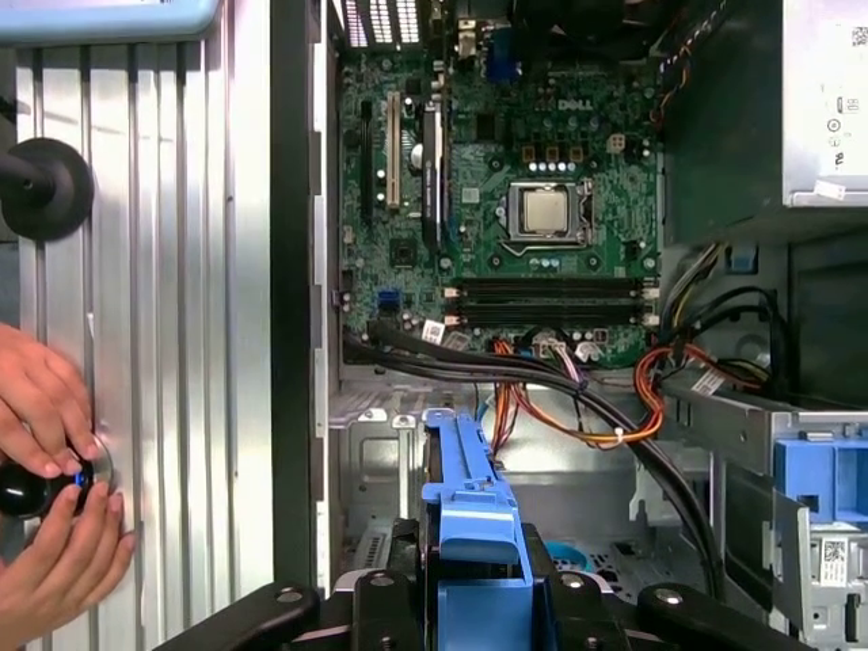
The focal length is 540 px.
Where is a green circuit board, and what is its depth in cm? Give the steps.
Pixel: (547, 128)
Edge pixels: (342, 192), (657, 192)
Apparent span = 657 - 342 = 315 px
Physical span ≈ 24.2 cm
Distance = focal length * physical span / apparent span = 540 * 24.2 / 315 = 41.5 cm
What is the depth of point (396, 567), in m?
0.120
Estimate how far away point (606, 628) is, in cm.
9.0
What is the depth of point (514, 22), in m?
0.323
